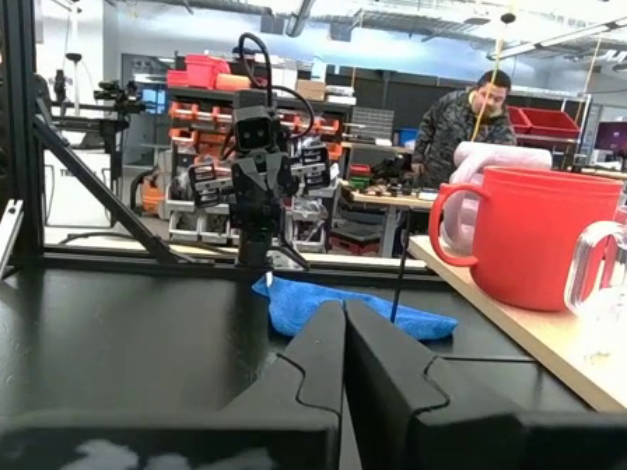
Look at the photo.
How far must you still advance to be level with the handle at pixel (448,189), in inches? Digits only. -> 8.7
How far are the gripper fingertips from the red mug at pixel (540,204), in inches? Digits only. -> 9.4
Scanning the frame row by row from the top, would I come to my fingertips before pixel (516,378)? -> yes
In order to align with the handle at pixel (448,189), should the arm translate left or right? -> right
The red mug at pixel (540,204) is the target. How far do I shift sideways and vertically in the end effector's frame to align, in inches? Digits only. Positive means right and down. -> (5.8, 1.0)
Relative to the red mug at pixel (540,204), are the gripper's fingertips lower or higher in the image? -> lower
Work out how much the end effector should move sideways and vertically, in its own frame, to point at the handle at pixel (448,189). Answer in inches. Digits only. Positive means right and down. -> (3.9, 1.0)
